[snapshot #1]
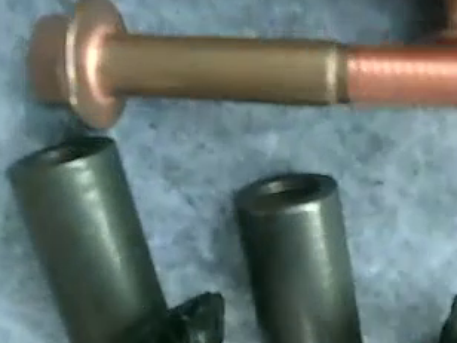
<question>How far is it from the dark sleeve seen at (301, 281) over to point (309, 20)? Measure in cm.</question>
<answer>About 4.3 centimetres apart.</answer>
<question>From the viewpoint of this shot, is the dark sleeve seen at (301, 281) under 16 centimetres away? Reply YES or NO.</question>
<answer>YES</answer>
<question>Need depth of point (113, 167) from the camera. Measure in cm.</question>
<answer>Roughly 10.8 centimetres from the viewpoint.</answer>
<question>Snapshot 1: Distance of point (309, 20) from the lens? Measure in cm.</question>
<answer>11.0 centimetres or so.</answer>
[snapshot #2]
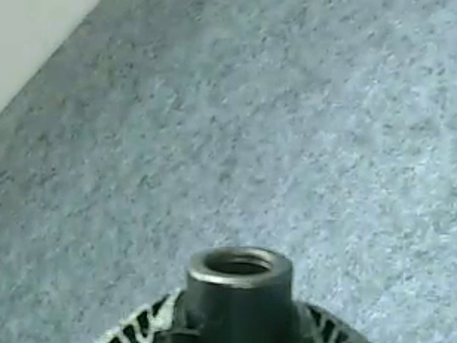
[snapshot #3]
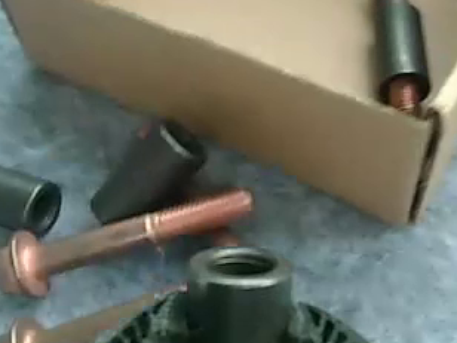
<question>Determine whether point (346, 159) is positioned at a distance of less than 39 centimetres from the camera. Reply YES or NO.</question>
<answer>YES</answer>
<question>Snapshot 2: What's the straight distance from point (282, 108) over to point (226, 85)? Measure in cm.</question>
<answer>Best guess: 4.3 centimetres.</answer>
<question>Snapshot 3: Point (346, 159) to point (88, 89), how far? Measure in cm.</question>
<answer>Approximately 10.5 centimetres.</answer>
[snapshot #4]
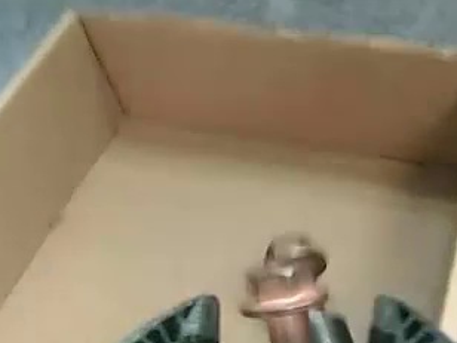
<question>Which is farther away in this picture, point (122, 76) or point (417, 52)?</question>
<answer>Looks like point (122, 76).</answer>
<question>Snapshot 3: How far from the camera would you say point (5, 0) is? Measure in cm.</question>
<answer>Roughly 22.5 centimetres from the viewpoint.</answer>
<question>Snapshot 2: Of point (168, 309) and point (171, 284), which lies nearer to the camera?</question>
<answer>That's point (168, 309).</answer>
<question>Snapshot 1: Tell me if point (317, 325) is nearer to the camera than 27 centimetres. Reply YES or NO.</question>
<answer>YES</answer>
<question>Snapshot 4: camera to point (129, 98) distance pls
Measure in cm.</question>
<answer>The depth is 27.0 centimetres.</answer>
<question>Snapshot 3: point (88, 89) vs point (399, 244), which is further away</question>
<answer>That would be point (88, 89).</answer>
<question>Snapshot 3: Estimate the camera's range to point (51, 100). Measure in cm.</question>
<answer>Estimated at 24.4 centimetres.</answer>
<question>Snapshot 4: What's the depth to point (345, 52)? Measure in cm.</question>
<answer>21.1 centimetres, roughly.</answer>
